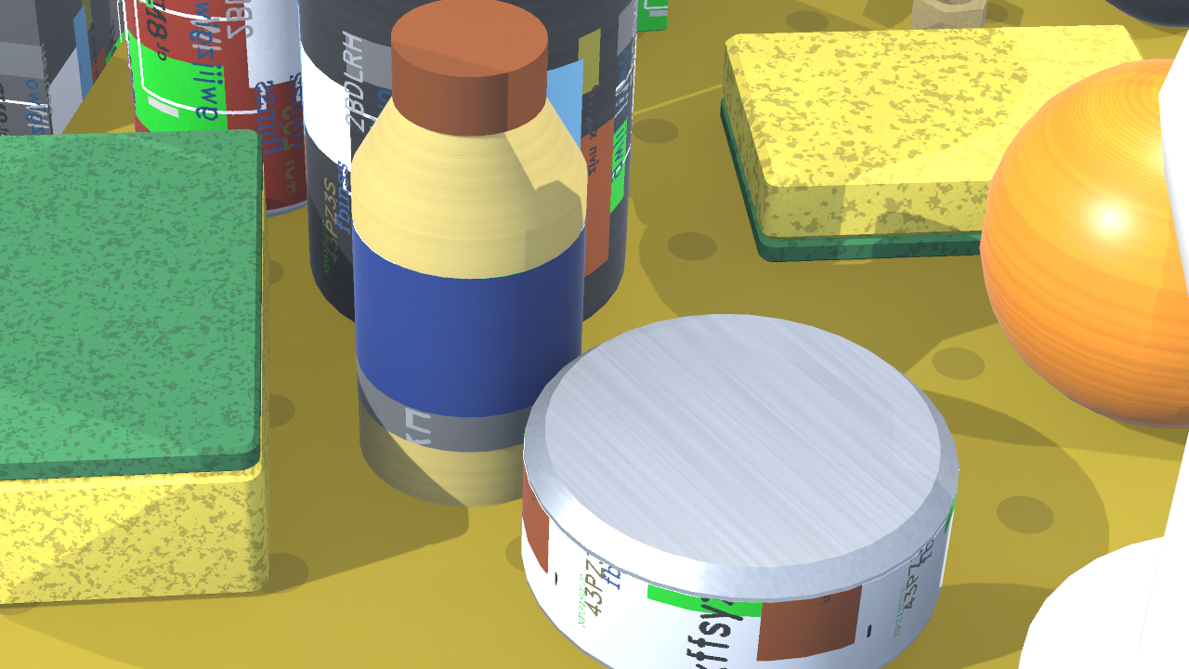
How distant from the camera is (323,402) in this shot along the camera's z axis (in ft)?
1.712

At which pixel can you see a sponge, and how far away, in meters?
[889,130], 0.573 meters

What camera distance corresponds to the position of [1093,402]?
1.658ft

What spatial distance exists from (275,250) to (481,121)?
13.1cm

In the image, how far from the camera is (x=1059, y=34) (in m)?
0.613

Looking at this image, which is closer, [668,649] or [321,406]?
[668,649]

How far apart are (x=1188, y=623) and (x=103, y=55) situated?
35.1 centimetres

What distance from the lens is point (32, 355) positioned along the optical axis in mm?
469

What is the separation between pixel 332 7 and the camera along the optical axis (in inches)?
19.39

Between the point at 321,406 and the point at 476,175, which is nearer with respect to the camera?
the point at 476,175

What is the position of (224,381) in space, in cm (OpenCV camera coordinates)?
(-7.2, 0.9, 46.5)

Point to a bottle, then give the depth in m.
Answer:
[463,253], 0.457 m

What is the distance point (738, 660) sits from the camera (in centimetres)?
44.2

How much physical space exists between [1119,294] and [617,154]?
0.115 metres

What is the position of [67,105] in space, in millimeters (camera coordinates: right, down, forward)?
(-134, -58, 605)

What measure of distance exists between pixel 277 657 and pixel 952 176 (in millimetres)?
203

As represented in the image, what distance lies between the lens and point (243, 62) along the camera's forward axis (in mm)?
546

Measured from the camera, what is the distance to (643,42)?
651mm

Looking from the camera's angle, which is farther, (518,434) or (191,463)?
(518,434)
